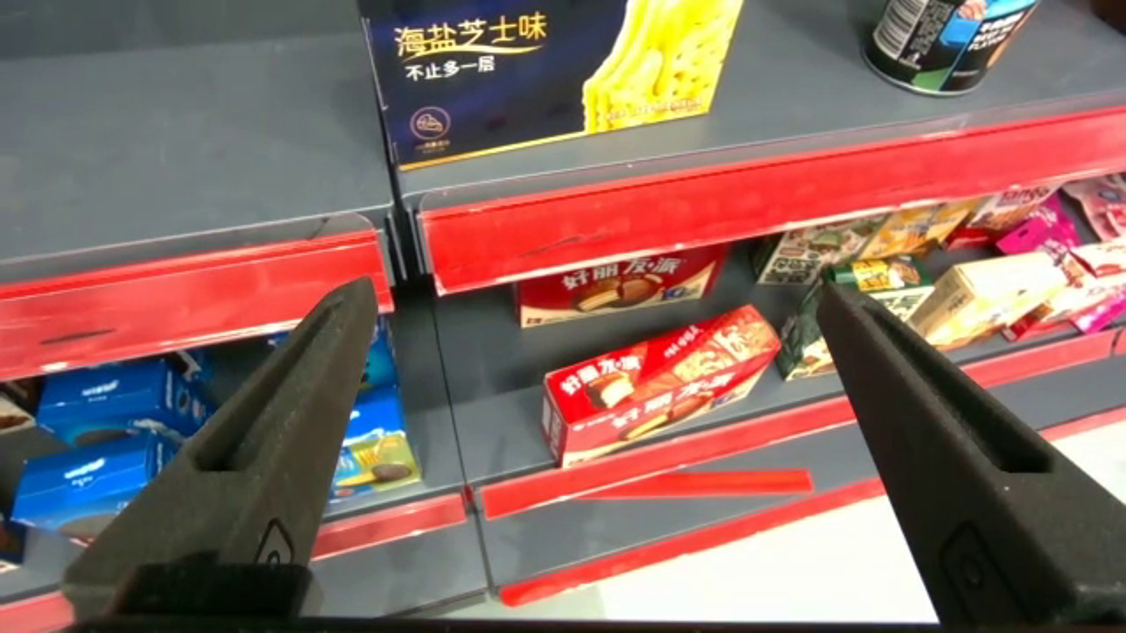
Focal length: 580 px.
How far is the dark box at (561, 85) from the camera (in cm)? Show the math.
Physical span ≈ 16.3 cm
Edges: (380, 85), (716, 85)
Span in the image = 716 - 380 = 336 px
Distance from the camera = focal length * physical span / span in the image = 580 * 16.3 / 336 = 28.1 cm
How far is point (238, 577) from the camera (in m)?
0.061
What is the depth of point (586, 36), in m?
0.250
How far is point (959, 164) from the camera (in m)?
0.333
